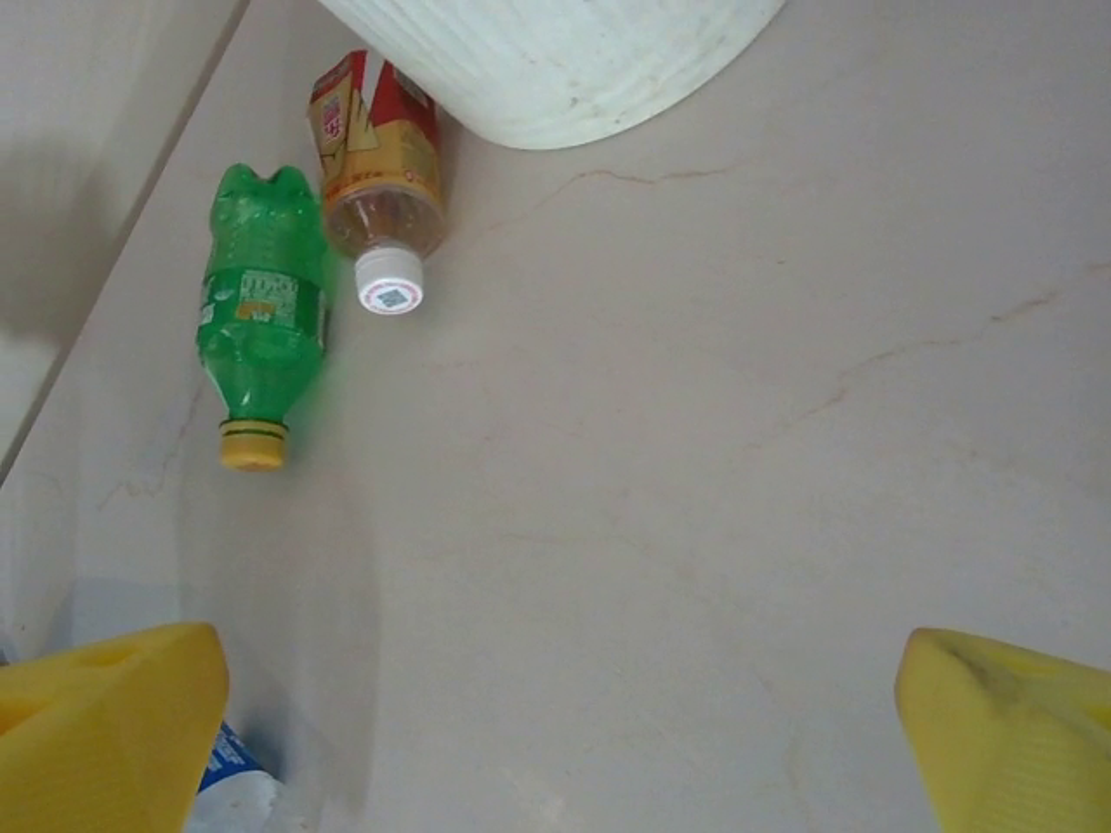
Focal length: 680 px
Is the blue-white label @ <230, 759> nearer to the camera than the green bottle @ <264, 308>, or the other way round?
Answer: the blue-white label
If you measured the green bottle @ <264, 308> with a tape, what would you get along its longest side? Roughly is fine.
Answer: 6 inches
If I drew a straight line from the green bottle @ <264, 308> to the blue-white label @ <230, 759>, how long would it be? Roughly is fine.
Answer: 8 inches
